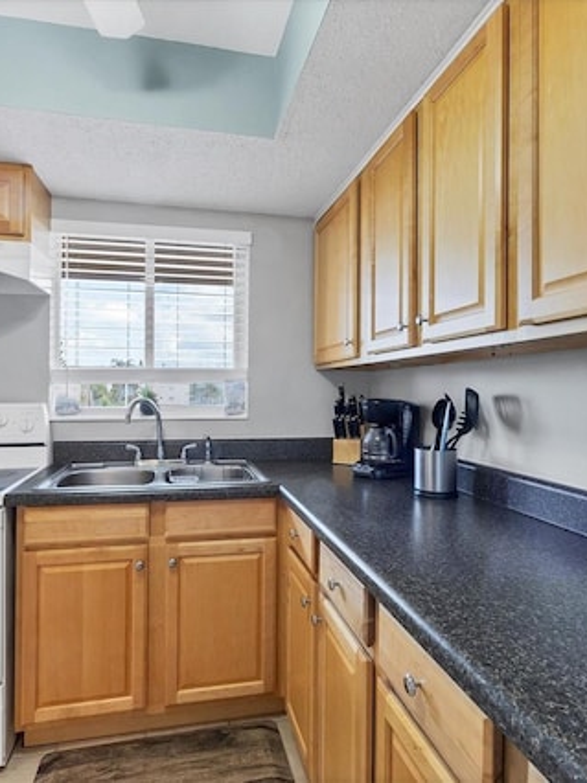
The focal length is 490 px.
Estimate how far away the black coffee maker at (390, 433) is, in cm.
205.7
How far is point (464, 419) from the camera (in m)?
1.684
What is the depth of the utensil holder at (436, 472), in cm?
164.1
